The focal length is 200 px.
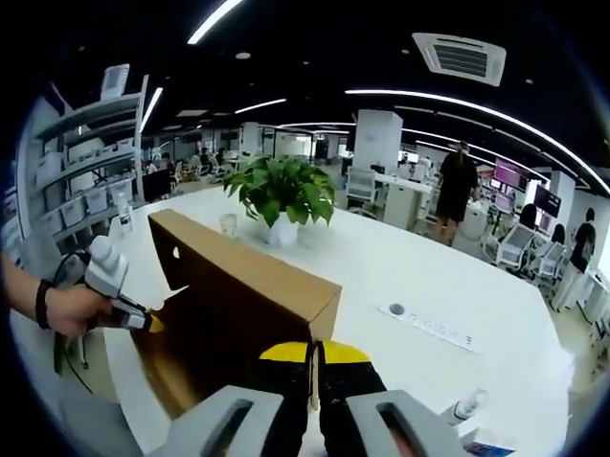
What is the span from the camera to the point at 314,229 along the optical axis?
869 millimetres

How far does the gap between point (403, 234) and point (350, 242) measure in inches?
12.96

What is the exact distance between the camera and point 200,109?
4504mm

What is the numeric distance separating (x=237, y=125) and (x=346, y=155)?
3.526 meters

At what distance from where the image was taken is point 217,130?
17.792ft

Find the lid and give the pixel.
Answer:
(253, 272)

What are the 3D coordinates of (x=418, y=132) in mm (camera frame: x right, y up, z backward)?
(3363, 2980, -4937)

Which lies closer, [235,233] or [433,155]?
[235,233]

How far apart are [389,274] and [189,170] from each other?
5.593m

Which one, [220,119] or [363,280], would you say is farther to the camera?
[220,119]

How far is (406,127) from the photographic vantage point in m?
4.993

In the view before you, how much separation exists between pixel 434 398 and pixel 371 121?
574.4 centimetres

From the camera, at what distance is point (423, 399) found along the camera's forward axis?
8.04 inches

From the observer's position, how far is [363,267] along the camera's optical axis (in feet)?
1.987

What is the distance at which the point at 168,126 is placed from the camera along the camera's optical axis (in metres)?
4.500

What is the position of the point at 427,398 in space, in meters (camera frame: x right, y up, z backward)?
(0.208, -0.286, -0.206)

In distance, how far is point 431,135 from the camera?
4.808 metres

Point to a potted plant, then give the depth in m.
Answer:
(279,195), 0.598 m

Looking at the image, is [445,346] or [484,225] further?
[484,225]
